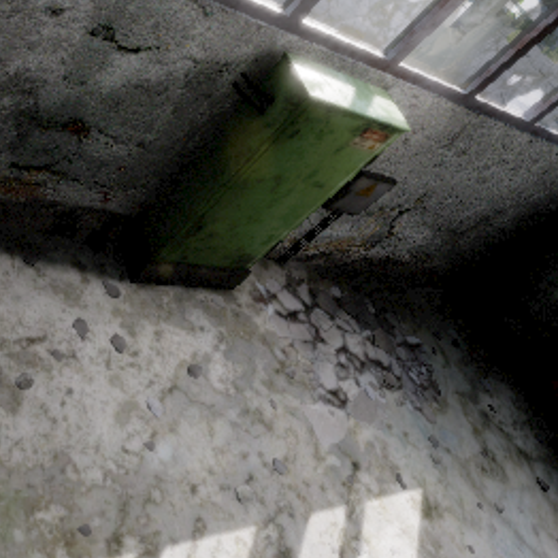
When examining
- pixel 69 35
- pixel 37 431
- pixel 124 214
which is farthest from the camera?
pixel 124 214

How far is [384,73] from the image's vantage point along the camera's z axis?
6.34 m

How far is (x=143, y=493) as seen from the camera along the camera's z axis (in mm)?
5240

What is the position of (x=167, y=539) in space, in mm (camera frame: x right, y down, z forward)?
(-882, 2047, 5149)

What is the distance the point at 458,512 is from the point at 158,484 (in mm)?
4082

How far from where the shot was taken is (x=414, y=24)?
612 cm

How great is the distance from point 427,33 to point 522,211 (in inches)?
189

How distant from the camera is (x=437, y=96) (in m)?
6.97

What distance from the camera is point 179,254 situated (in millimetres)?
6526

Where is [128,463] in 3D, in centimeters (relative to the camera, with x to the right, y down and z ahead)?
(-122, 150, 530)

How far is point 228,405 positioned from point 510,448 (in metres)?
4.83

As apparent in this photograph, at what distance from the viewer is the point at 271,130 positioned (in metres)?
5.53

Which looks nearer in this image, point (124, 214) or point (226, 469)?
point (226, 469)

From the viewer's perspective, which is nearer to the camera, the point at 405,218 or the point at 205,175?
the point at 205,175

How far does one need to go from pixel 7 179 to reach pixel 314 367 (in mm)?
4004

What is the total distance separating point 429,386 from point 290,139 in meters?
4.69

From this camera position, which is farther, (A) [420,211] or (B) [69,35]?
(A) [420,211]

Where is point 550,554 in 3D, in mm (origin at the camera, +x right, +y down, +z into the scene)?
(3127, 3340, 8873)

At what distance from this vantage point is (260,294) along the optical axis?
790cm

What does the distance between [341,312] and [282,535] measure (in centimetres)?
339

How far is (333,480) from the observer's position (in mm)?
6926

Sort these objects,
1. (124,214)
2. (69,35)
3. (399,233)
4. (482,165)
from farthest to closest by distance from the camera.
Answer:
(399,233)
(482,165)
(124,214)
(69,35)

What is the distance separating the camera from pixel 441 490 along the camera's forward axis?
8.10 meters
